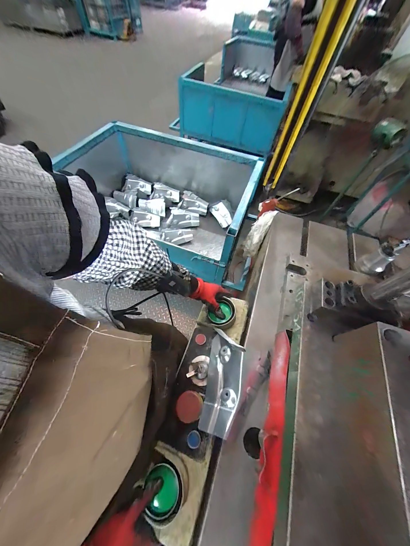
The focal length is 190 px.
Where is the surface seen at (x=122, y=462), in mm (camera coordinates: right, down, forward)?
(-99, 229, 225)

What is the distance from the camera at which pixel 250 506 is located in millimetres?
332

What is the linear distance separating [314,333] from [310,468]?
0.682ft

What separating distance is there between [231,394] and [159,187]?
1340 millimetres

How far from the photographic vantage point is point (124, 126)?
109.4 centimetres

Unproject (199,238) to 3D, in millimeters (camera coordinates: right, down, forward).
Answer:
(-35, -228, 1241)

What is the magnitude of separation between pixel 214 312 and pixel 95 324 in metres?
0.382

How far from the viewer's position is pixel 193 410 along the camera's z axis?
0.414 meters

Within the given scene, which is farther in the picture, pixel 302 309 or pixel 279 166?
pixel 279 166

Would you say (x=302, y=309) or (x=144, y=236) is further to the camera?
(x=302, y=309)

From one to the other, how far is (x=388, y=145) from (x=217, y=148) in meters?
1.303

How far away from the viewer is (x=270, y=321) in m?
0.534

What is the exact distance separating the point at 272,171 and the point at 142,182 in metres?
1.006

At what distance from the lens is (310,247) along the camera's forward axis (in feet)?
2.218

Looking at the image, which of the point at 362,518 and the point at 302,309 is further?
the point at 302,309

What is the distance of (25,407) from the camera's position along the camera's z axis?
12.4cm

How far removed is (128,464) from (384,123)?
7.200 feet

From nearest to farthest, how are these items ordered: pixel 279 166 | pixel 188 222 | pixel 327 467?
pixel 327 467, pixel 279 166, pixel 188 222

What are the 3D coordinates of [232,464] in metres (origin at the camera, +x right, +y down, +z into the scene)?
(0.056, 0.391, 0.380)

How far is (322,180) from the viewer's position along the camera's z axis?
87.47 inches

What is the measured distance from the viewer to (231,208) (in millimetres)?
1407

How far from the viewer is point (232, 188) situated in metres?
1.409

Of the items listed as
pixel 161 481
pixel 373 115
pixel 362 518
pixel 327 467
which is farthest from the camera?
pixel 373 115
